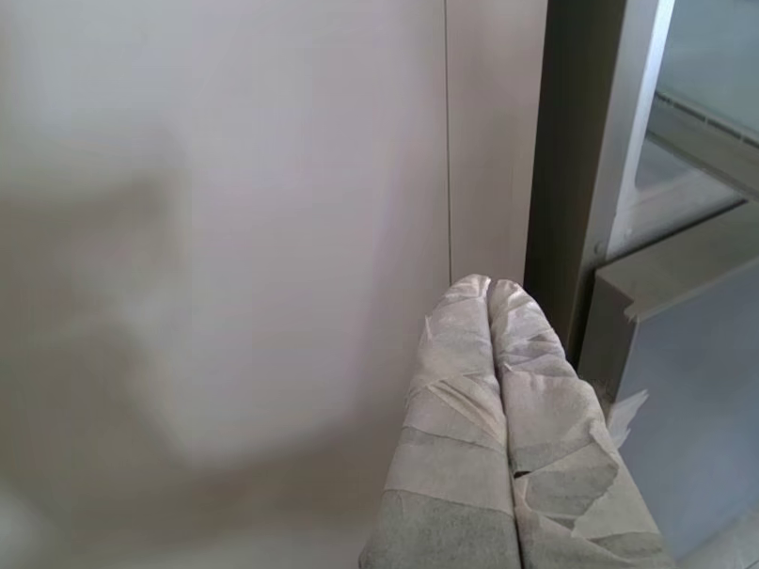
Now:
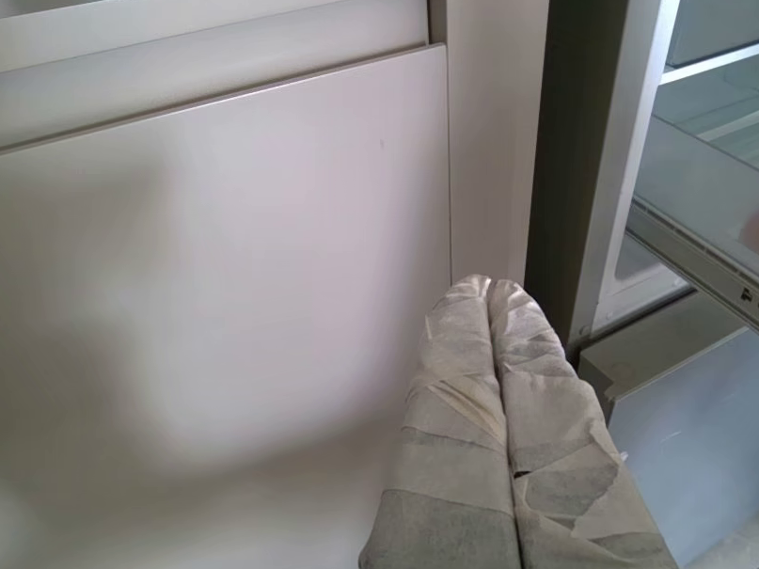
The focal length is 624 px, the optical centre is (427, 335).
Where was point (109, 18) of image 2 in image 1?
out of view
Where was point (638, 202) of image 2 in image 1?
[661, 96]
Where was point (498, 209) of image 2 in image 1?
[502, 77]
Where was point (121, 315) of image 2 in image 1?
[36, 161]
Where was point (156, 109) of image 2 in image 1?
out of view
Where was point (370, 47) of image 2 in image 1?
out of view
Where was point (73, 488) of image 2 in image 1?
out of view
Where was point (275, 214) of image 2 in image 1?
[228, 41]
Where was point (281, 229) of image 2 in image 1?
[238, 65]
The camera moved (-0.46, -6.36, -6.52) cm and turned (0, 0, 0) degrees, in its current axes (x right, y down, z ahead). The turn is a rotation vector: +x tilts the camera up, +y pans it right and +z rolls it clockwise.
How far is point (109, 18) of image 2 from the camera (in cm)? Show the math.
Match in image 1: out of view, so can't triangulate
Estimated depth ≈ 24.3 cm
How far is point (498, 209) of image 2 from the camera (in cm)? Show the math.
Match in image 1: (502, 77)
Lens distortion: small
Corrected for the turn = (502, 77) rotated by (0, 0, 0) degrees = (502, 77)
Parallax in y = 77 - 209 = -132 px
Pixels from centre = 77 - 335 = -258 px
Depth = (focal length × move down - pixels from centre × move ahead) / parallax = (624 × (-6.36) - (-258) × (-6.52)) / (-132) = (-3968.64 - 1682.16) / (-132) = -5650.8 / (-132) = 42.8 cm
